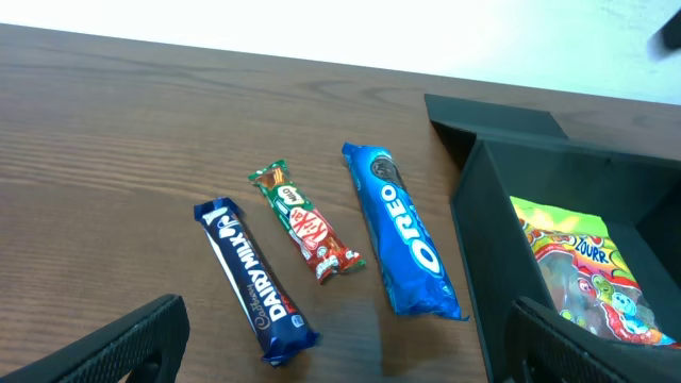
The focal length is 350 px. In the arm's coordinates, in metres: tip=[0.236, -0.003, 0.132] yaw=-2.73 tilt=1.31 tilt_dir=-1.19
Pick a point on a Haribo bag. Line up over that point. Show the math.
Haribo bag: at (585, 270)
Spot straight below the gripper: below the picture
Gap right in the picture ~ 0.220 m
Gap up in the picture ~ 0.121 m
Picture right, in the arm's axes = (cos(yaw), sin(yaw)) = (cos(-2.73), sin(-2.73)) = (-0.916, -0.400)
Picture up, in the arm's axes = (-sin(yaw), cos(yaw)) = (0.400, -0.916)
Move = gap right * picture right + gap up * picture up = 0.220 * (-0.916, -0.400) + 0.121 * (0.400, -0.916) = (-0.153, -0.199) m
Target = tip + move = (0.236, -0.003) + (-0.153, -0.199) = (0.083, -0.202) m
Distance to move = sqrt((-0.153)**2 + (-0.199)**2) = 0.251 m
Lined up before the move (within 0.02 m)? 0.251 >= 0.02, so no
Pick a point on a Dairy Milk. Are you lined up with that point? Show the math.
Dairy Milk: at (255, 281)
Spot straight below the gripper: below the picture
Gap right in the picture ~ -0.043 m
Gap up in the picture ~ 0.084 m
Picture right, in the arm's axes = (cos(yaw), sin(yaw)) = (cos(-2.73), sin(-2.73)) = (-0.916, -0.400)
Picture up, in the arm's axes = (-sin(yaw), cos(yaw)) = (0.400, -0.916)
Move = gap right * picture right + gap up * picture up = -0.043 * (-0.916, -0.400) + 0.084 * (0.400, -0.916) = (0.073, -0.060) m
Target = tip + move = (0.236, -0.003) + (0.073, -0.060) = (0.309, -0.063) m
Distance to move = sqrt(0.073**2 + (-0.060)**2) = 0.094 m
Lined up (within 0.02 m)? 0.094 >= 0.02, so no
